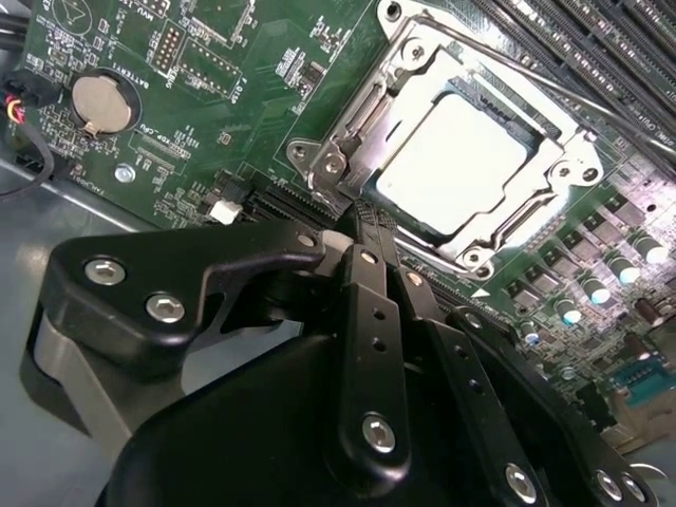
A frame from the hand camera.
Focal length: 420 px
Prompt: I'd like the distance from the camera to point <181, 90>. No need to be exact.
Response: 6 in

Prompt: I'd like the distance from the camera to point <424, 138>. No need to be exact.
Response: 6 in

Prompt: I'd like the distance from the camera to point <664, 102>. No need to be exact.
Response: 5 in

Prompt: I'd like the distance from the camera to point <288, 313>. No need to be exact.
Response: 4 in

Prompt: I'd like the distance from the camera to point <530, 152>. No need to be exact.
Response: 6 in

